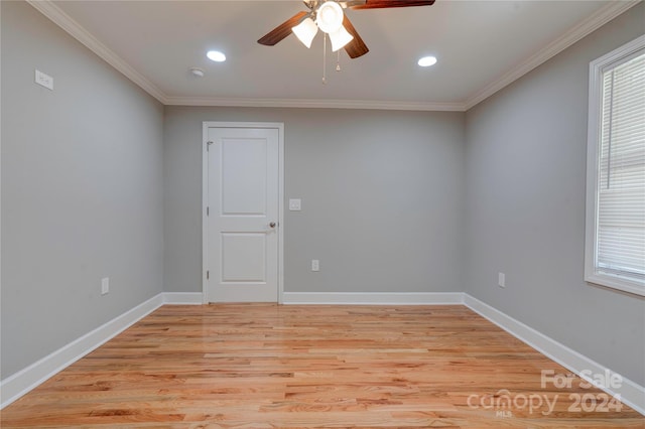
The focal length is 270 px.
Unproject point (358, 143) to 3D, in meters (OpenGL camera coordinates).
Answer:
(0.42, 0.84, -3.17)

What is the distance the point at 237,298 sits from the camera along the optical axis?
3174 mm

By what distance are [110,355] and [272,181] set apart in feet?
6.90

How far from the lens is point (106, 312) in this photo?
224 centimetres

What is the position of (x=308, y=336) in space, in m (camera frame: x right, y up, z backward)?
(-0.12, -1.07, -2.35)

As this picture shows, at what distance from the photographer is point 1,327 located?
1.46m

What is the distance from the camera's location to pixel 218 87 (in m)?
2.74

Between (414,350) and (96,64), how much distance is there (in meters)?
3.39

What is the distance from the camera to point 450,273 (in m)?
3.22

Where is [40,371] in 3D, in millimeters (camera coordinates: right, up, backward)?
(-1772, -986, -1684)

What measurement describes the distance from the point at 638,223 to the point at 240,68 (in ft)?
9.90

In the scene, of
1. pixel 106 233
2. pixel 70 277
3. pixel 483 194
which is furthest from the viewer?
pixel 483 194

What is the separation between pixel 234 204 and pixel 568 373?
327cm

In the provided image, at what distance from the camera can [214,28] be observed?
1.88 metres

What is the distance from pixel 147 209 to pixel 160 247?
49 cm

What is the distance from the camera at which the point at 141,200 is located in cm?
270

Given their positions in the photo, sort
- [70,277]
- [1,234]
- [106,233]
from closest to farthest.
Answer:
1. [1,234]
2. [70,277]
3. [106,233]

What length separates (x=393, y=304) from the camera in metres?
3.17

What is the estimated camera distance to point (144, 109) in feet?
8.97

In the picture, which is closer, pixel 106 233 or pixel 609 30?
pixel 609 30

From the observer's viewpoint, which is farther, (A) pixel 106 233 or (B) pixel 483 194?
(B) pixel 483 194

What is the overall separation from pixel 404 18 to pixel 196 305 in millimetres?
3351

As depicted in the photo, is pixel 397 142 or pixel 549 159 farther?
pixel 397 142
